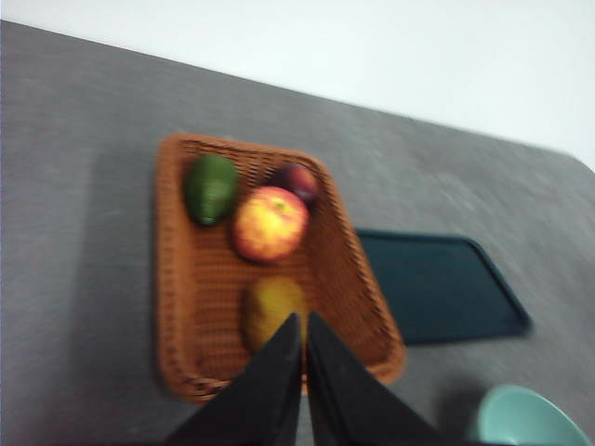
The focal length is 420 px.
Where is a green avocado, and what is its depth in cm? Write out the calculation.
Location: (209, 189)
Opposite edges: (211, 153), (211, 225)
Span in the image = 225 − 153 = 72 px
True span ≈ 7.5 cm
Depth = focal length × true span ÷ span in the image = 420 × 7.5 ÷ 72 = 43.8 cm
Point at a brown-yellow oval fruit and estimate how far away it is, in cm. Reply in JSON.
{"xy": [273, 312], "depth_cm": 34.0}
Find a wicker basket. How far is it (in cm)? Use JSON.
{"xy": [177, 307], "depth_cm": 30.7}
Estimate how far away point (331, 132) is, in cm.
71.3
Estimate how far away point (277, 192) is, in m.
0.411
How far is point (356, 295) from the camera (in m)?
0.399
